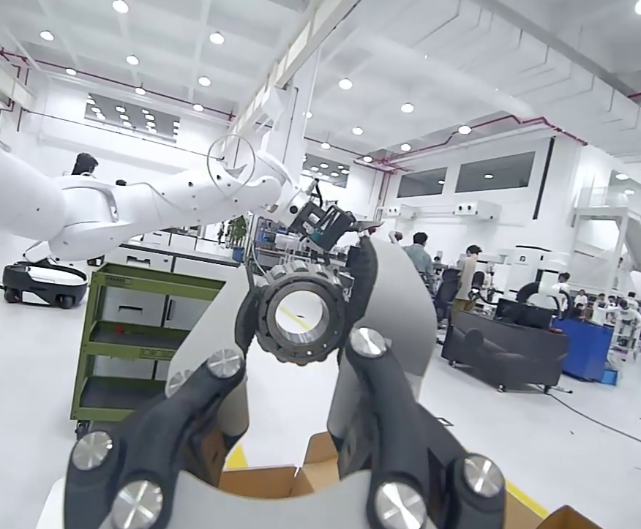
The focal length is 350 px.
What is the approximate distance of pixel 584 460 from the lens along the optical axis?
239.4 centimetres

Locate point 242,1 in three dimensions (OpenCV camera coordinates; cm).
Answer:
(-99.9, -336.4, 430.4)

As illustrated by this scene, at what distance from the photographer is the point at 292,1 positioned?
4.18 m

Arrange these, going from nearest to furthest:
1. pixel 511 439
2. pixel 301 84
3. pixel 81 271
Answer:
pixel 511 439 < pixel 81 271 < pixel 301 84

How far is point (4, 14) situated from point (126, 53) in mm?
1851

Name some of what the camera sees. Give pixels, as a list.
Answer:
- toothed ring (301, 323)

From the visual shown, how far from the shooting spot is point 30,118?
594.8 cm

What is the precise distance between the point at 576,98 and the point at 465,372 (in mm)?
3813

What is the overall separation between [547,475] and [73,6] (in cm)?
746.3

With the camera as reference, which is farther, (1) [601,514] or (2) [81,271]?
(2) [81,271]

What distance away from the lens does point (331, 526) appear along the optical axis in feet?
0.18

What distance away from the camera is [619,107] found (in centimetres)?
463.4

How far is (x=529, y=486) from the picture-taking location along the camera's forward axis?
1965mm

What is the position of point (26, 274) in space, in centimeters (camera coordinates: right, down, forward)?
(-239.8, 8.2, 257.0)

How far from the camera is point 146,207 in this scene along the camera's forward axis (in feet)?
1.77

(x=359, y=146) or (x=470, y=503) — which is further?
(x=359, y=146)

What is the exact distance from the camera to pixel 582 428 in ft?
9.62

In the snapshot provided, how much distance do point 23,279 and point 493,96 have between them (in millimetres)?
6003
